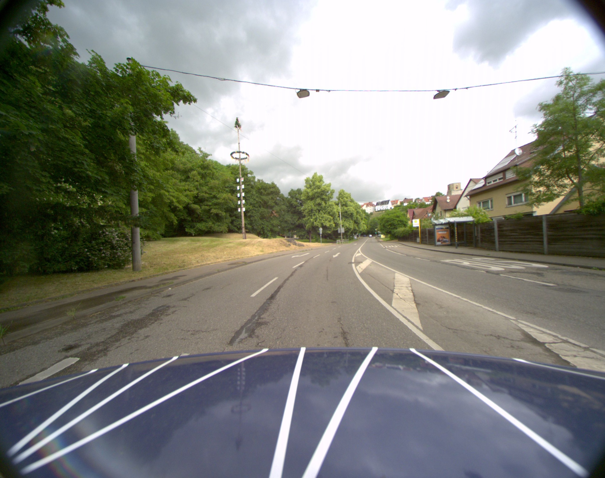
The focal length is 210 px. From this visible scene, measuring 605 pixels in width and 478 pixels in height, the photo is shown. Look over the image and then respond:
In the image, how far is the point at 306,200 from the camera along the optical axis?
46.6 m

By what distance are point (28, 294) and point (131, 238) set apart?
3.54 m

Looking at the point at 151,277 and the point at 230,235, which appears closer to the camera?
the point at 151,277

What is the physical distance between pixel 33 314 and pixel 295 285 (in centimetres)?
682

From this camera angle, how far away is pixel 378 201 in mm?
36764

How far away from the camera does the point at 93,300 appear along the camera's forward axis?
627 cm

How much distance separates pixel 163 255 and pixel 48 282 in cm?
744

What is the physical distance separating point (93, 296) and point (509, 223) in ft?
67.1

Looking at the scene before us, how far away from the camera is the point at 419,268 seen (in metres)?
10.8

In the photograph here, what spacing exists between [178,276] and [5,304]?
466 centimetres

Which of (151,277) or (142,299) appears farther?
(151,277)

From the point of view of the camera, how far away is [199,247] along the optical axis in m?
21.0

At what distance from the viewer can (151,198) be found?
66.4ft

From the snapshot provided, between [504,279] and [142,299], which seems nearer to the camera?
[142,299]

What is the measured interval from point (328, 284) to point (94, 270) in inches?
409

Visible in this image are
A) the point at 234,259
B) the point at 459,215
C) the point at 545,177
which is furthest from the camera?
the point at 459,215

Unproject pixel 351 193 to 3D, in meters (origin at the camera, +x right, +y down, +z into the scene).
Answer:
(15.86, -15.61, 69.92)

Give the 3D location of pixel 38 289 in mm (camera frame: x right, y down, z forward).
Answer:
(-8994, 1620, 7207)

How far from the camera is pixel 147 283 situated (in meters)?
8.47

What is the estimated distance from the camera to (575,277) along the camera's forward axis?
23.7 feet

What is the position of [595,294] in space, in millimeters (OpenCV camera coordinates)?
(7492, 1376, 5460)

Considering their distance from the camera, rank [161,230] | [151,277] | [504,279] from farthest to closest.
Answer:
[161,230] > [151,277] > [504,279]

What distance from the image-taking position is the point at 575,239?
9701mm
